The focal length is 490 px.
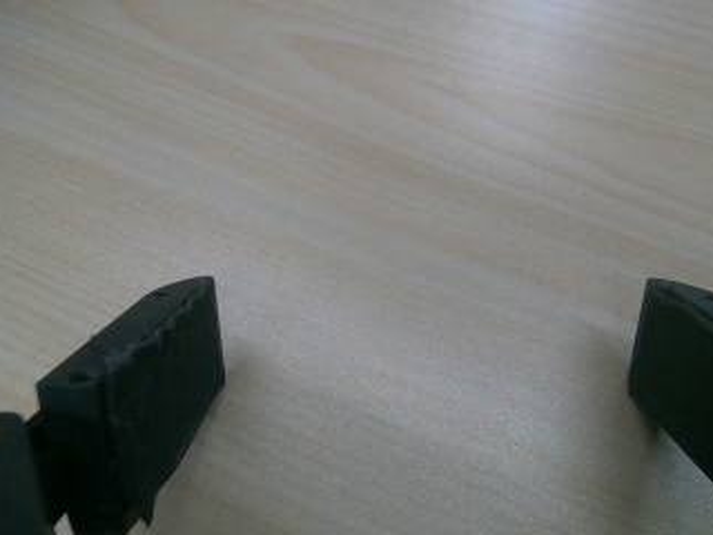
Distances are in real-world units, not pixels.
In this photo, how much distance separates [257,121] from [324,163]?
25 mm

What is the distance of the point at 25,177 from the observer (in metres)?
0.13

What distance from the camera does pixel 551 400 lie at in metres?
0.10

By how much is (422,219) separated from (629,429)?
64 millimetres

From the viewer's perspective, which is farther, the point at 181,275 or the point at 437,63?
the point at 437,63

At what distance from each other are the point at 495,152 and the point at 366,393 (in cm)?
7.3

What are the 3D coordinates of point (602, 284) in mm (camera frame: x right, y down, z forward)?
(58, 4, 110)

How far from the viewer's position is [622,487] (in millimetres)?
91

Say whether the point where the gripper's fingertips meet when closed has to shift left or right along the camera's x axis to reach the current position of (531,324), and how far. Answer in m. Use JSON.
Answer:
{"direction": "right", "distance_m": 0.025}

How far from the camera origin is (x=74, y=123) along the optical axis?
0.460ft

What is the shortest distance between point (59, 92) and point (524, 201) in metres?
0.14

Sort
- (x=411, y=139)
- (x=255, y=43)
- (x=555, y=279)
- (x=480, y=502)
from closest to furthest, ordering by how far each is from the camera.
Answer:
(x=480, y=502), (x=555, y=279), (x=411, y=139), (x=255, y=43)

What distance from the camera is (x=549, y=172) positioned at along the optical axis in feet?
0.41

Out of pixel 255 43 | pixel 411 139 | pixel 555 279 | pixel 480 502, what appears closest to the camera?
pixel 480 502

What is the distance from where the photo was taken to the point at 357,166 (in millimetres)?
129

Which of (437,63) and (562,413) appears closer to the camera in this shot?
(562,413)

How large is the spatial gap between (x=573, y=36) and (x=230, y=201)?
4.64 inches

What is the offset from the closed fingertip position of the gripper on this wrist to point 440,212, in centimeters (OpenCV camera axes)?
(0.7, -2.0, 0.9)

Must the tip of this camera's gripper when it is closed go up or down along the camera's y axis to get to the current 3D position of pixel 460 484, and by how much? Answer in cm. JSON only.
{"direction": "down", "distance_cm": 3.6}

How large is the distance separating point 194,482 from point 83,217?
0.07 metres

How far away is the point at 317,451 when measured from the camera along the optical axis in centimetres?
9.7

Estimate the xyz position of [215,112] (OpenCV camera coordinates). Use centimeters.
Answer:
(-4.0, -4.4, 14.0)

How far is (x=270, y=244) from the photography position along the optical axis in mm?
119

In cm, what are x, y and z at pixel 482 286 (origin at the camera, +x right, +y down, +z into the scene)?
(2.9, 0.4, 11.1)

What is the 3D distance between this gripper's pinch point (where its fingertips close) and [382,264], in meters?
0.01

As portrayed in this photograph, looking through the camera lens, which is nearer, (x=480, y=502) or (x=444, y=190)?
(x=480, y=502)

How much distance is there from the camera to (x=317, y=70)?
0.481 feet
